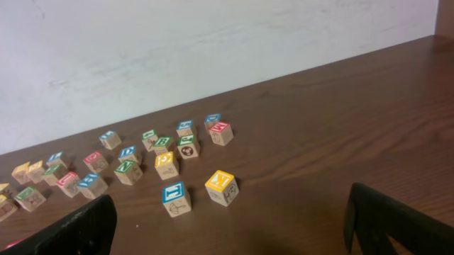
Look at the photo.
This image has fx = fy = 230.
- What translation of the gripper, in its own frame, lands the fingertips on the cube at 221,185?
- Left 0.5 centimetres, down 12.0 centimetres, forward 16.5 centimetres.
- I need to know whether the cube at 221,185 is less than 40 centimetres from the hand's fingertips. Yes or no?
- Yes.
